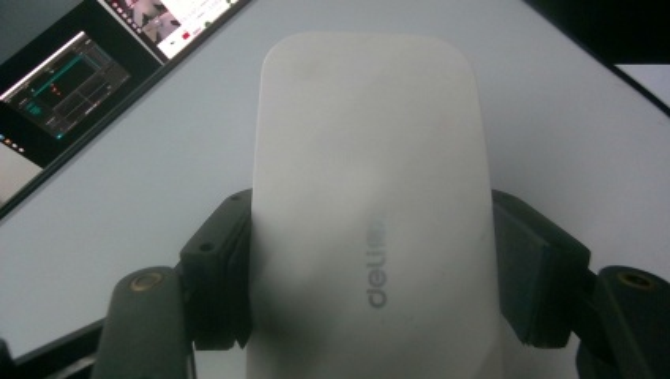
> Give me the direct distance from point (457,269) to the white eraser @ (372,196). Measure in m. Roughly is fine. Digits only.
0.03
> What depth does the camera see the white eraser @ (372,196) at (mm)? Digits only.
86
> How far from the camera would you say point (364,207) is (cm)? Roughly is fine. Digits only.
9
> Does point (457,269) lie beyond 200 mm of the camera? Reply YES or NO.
NO
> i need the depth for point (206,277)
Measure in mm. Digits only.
69
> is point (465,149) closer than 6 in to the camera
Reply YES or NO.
YES
